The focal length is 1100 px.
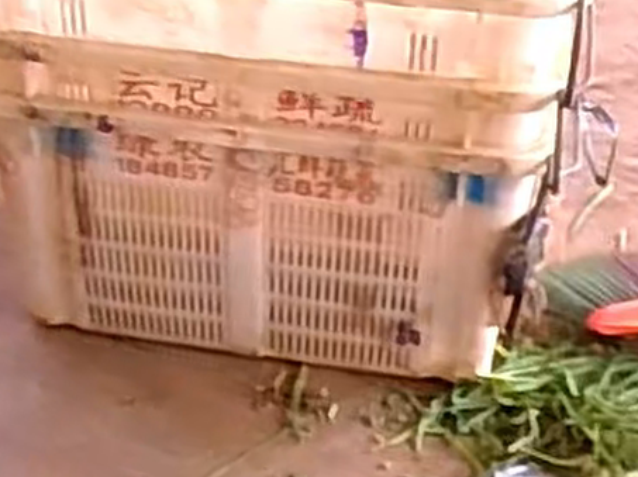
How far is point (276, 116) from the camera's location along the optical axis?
1.151m

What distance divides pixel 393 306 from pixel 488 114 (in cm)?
28.4

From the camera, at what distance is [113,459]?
4.040 feet

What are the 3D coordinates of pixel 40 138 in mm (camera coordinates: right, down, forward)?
(-307, -110, 1206)

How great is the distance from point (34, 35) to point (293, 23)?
27.4 centimetres

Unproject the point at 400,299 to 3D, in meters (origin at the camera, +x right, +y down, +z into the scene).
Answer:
(0.094, 0.069, 1.276)

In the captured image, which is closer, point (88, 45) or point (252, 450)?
point (88, 45)

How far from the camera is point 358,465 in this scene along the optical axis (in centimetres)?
124.2

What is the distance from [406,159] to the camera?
1144 mm

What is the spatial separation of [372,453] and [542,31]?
50.6cm

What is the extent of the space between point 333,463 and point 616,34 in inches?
51.56

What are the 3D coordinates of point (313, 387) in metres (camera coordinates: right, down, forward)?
(-0.007, 0.180, 1.342)

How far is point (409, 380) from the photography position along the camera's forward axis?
1.350 m

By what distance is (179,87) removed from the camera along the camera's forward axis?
115.0 cm

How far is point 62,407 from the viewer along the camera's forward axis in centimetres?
128.8

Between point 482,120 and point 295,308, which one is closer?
point 482,120

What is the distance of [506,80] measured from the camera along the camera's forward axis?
108.8cm

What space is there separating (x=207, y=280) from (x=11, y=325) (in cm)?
27.4

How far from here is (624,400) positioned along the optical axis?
1287 mm

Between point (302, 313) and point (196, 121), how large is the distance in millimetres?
285
